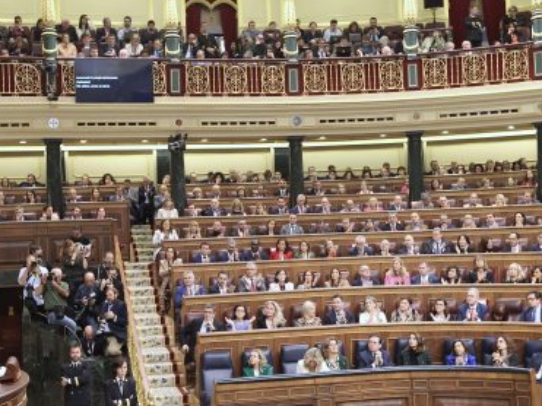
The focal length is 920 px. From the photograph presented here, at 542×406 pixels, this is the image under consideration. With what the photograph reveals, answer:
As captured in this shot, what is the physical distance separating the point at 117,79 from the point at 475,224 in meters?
6.70

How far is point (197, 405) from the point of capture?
941 cm

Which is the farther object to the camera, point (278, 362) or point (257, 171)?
point (257, 171)

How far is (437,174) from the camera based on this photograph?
58.8 ft

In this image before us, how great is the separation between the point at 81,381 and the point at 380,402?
311 centimetres

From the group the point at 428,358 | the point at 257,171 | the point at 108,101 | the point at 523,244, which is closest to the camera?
the point at 428,358

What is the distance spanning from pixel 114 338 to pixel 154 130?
6.80 m

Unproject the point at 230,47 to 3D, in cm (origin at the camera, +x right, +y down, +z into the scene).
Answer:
(-90, -344, 2033)

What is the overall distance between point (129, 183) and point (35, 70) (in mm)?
3012

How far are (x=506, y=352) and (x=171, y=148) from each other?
910 cm

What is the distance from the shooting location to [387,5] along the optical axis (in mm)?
21283

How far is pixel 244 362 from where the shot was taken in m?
8.74

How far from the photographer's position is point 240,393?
311 inches

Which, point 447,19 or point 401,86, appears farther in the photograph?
point 447,19

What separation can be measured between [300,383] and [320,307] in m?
2.35

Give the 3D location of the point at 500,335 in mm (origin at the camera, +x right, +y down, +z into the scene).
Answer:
(2218, 1279, 8912)

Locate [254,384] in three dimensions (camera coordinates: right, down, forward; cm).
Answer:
(-14, 157, 791)

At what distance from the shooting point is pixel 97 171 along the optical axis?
19.1 m

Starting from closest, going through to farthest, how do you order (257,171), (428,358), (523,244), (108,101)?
(428,358), (523,244), (108,101), (257,171)

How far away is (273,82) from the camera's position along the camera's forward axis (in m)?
17.2

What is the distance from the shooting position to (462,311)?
9653 millimetres

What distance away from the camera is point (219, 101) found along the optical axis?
16.8m

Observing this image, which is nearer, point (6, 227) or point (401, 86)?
point (6, 227)
